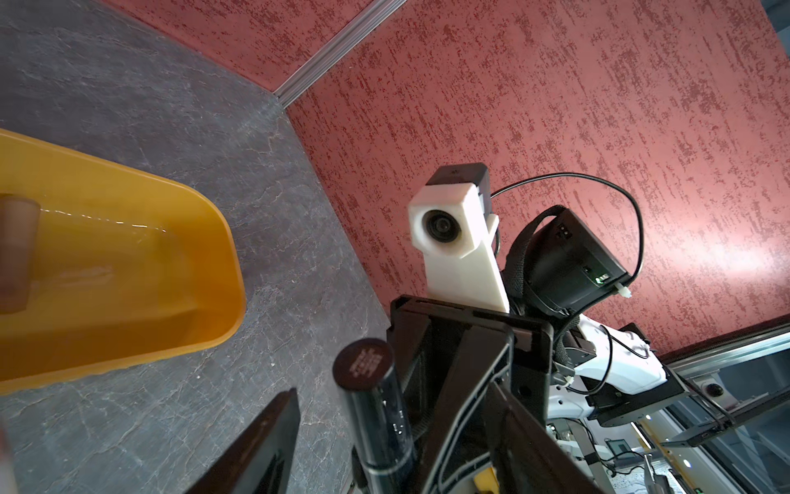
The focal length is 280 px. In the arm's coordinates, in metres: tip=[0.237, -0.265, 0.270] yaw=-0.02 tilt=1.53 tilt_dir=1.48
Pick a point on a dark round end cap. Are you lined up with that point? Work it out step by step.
Dark round end cap: at (363, 363)
Going straight down, the gripper lands at: (392, 402)
Error right in the image ≈ -0.019 m
Error up in the image ≈ 0.002 m
Image right, in the arm's axes = (cos(yaw), sin(yaw)) = (cos(-0.02), sin(-0.02)) = (1.000, -0.020)
Image up, in the arm's axes = (-sin(yaw), cos(yaw)) = (0.020, 1.000)
Move = error right × image right + error up × image up = -0.019 × (1.000, -0.020) + 0.002 × (0.020, 1.000) = (-0.019, 0.002) m
New position = tip + move = (0.237, -0.265) + (-0.019, 0.002) = (0.218, -0.263) m
Distance to move = √((-0.019)² + 0.002²) = 0.019 m
Lined up (within 0.02 m)? 0.019 < 0.02, so yes
